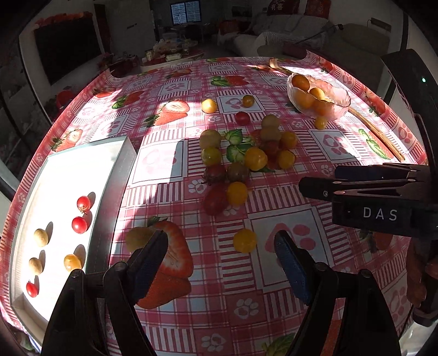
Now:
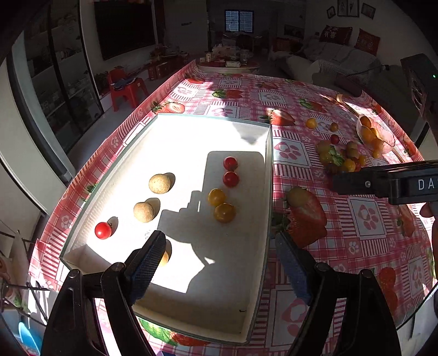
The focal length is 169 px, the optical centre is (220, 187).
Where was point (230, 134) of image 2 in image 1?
[97, 159]
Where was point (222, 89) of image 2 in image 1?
[125, 96]
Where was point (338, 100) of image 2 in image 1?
[272, 66]
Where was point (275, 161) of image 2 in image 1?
[134, 184]
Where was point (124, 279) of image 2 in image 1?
on the gripper
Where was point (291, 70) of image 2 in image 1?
[238, 50]
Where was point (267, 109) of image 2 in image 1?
[160, 106]
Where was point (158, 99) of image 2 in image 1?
[58, 133]
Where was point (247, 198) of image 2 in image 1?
hidden
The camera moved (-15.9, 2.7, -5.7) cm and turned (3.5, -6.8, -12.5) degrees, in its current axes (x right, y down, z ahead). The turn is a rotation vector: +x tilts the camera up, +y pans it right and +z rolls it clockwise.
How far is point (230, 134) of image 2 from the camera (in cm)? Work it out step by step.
Match in image 1: (97, 159)
Lens distortion: too large to triangulate
Depth by eye ≈ 27.9 cm
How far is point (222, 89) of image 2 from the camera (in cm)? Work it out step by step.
Match in image 1: (125, 96)
Lens distortion: too large to triangulate
Depth by eye ≈ 44.4 cm
